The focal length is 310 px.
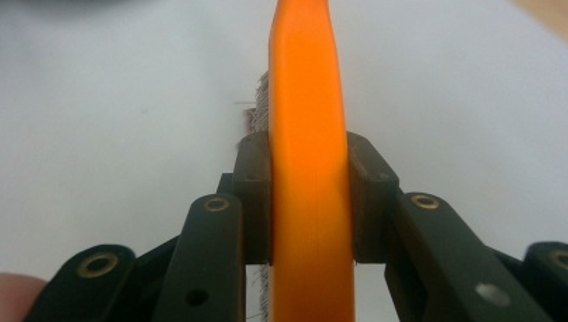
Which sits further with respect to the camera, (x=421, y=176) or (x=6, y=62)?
(x=6, y=62)

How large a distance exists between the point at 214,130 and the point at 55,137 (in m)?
0.112

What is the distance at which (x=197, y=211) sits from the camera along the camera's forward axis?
0.070 m

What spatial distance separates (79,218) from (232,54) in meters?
0.154

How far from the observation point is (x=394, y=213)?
0.075m

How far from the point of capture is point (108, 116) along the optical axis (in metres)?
0.214

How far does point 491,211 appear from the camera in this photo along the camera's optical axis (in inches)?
7.44

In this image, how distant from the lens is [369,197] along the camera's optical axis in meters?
0.075

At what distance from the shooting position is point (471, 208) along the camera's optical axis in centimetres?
19.0

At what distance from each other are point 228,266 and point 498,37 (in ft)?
0.903

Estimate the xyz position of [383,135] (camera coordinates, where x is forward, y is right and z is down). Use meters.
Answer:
(0.207, 0.067, -0.017)

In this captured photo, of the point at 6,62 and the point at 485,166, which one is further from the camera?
the point at 6,62

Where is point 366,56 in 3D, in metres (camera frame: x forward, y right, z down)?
(0.229, 0.062, -0.078)

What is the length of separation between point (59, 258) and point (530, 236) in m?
0.283

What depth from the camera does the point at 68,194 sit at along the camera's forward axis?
0.195 meters

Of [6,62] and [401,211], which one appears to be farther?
[6,62]

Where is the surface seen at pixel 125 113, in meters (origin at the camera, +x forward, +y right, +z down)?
(0.215, -0.113, -0.034)

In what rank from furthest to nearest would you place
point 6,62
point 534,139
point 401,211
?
point 6,62, point 534,139, point 401,211

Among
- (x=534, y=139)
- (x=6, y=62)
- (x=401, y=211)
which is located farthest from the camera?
(x=6, y=62)

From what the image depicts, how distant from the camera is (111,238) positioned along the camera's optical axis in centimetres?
18.5

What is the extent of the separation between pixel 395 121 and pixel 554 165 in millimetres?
103

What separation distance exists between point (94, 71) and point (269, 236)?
22.3cm

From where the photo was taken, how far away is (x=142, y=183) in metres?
0.197
